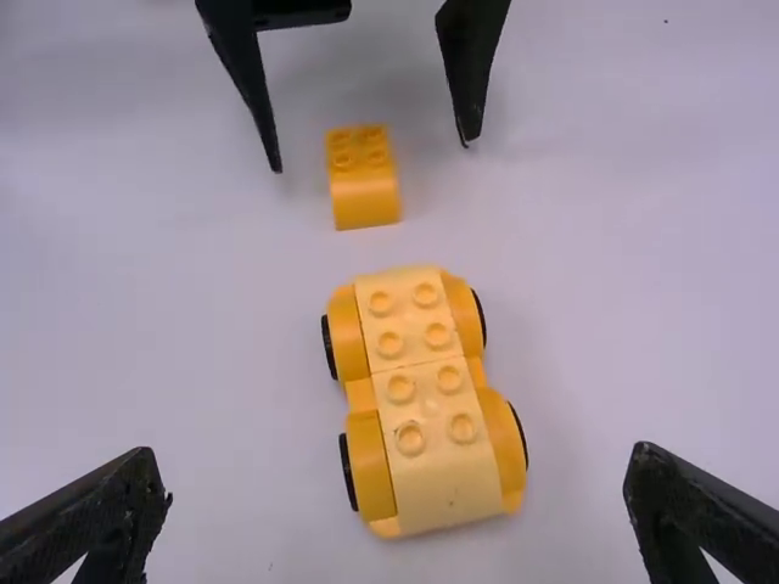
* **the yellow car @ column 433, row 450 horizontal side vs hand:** right
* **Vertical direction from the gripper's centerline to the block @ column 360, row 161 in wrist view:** up
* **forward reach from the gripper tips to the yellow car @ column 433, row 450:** 38 millimeters
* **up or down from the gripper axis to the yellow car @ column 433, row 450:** down
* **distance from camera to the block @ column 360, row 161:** 229 millimeters
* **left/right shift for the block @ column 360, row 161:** 16 millimeters to the left
